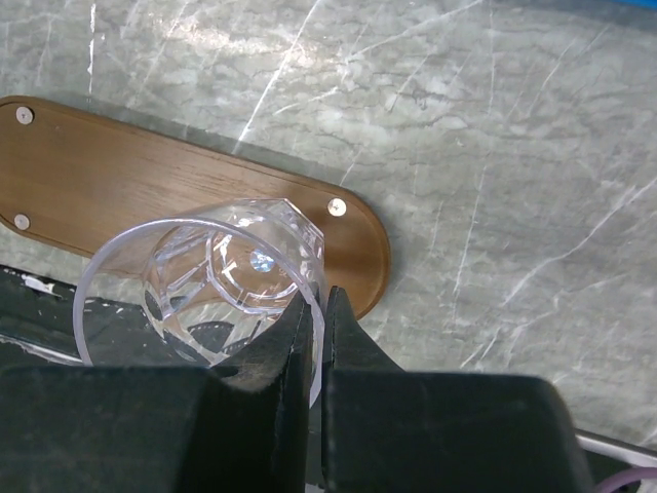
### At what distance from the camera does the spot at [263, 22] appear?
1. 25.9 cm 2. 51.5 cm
1

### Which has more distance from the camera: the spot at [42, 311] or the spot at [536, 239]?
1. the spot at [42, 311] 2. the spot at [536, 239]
1

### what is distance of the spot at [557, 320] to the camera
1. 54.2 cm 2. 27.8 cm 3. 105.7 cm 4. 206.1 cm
2

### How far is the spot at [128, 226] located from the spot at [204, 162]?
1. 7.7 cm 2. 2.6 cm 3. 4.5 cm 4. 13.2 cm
1

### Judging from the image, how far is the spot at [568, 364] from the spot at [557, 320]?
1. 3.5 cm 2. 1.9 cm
1

